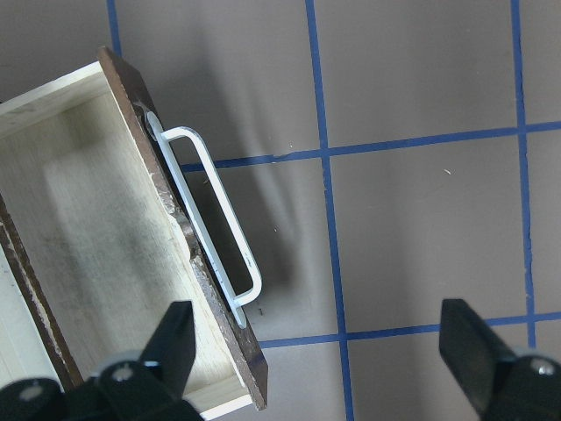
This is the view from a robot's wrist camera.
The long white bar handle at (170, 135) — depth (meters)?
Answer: 0.347 m.
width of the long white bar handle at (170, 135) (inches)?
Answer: 1.5 in.
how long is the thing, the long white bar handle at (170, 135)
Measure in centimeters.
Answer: 16.4 cm.
